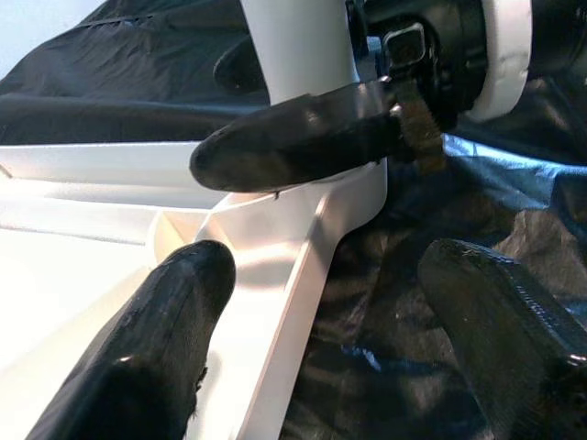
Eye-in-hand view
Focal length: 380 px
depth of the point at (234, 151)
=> 4.8 inches
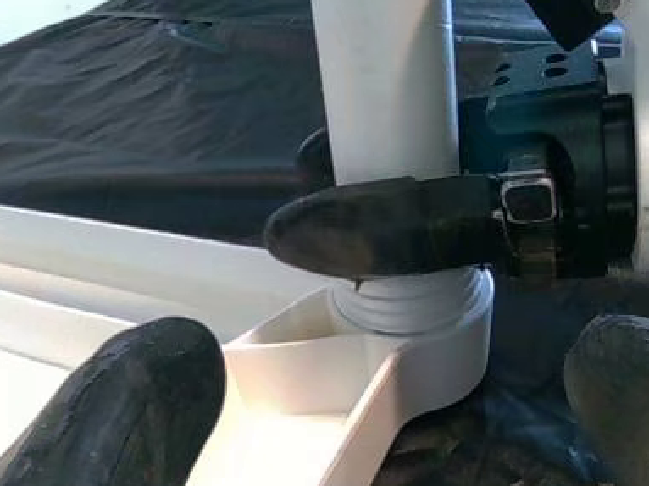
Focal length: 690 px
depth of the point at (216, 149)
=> 15.7 inches
